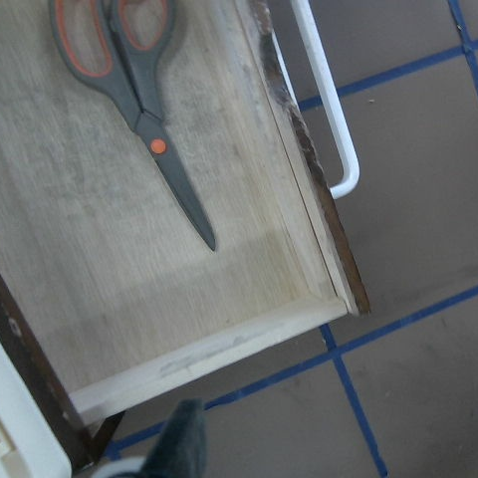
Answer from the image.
Operator: How far should I advance the hand so its fingertips are level with the handle seen at (112, 82)? Measure in centimetres.
Robot: About 15.1 cm
Operator: How far left/right must the TCP travel to sit in line with the handle seen at (112, 82)? Measure in centimetres.
Robot: 13.9 cm left
Operator: How far up or down in the gripper frame must the TCP shift to be aligned with the handle seen at (112, 82)? Measure in centimetres.
Robot: 14.5 cm up
